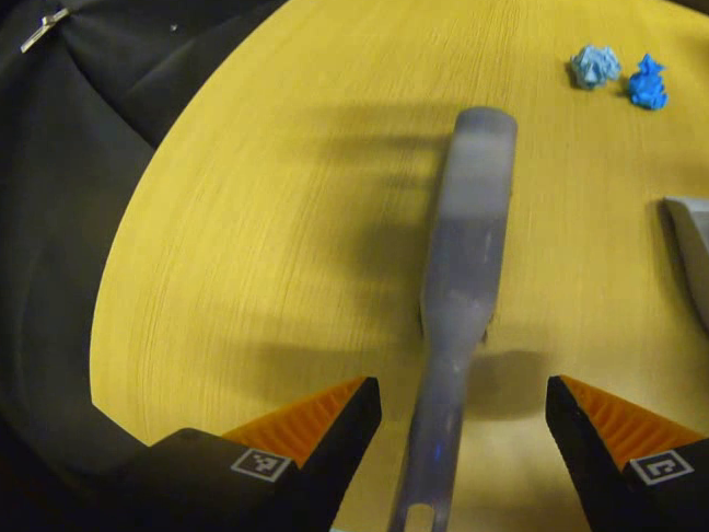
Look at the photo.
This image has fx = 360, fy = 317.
**From the camera, how far is pixel (463,59)?**
~24.7 cm

**Which one is closer up, pixel (324,7) or pixel (387,411)?**
pixel (387,411)

**Quick one: depth of pixel (510,389)?**
~17.3 cm

**Let me know the depth of pixel (333,408).**
~12.5 cm

